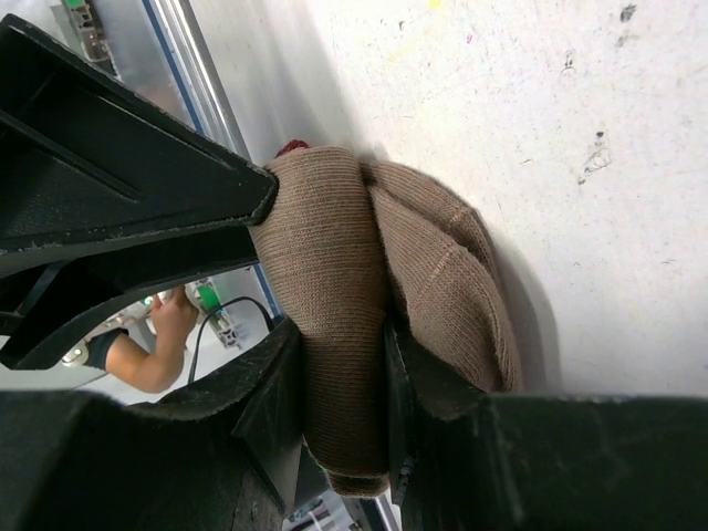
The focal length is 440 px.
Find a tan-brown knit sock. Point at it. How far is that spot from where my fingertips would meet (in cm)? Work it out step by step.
Where the fingertips would meet: pixel (347, 317), depth ≈ 14.9 cm
Tan-brown knit sock: pixel (318, 246), depth ≈ 11.6 cm
Ahead = object depth - fingertip depth = 11.6 - 14.9 = -3.3 cm
Right of the fingertips ≈ -0.7 cm
Down from the fingertips ≈ -2.3 cm
Straight-line distance = √(ahead² + right² + down²) = √((-3.3)² + (-0.7)² + (-2.3)²) = 4.1 cm
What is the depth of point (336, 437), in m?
0.116
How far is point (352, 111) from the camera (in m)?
0.125
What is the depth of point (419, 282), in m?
0.105
